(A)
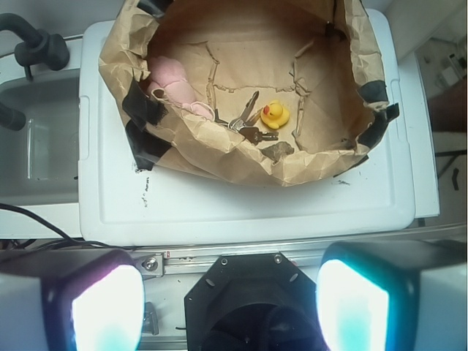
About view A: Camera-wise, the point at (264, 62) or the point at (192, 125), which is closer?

the point at (192, 125)

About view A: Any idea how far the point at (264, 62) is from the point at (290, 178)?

0.19 meters

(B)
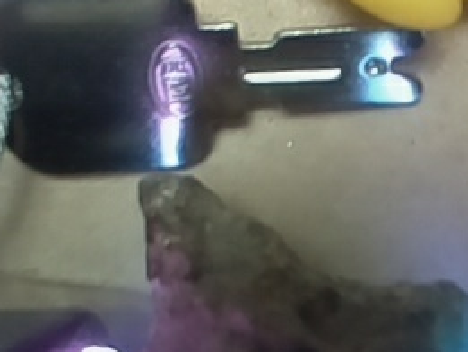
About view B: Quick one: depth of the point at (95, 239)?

0.07 meters

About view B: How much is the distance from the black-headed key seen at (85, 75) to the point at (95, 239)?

0.02 meters

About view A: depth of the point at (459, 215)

0.30 meters

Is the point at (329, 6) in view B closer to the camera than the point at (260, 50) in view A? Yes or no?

yes

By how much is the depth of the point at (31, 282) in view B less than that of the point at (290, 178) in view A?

0.11 meters

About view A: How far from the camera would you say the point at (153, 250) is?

0.29 meters

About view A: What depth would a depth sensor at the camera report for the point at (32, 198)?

0.29 meters

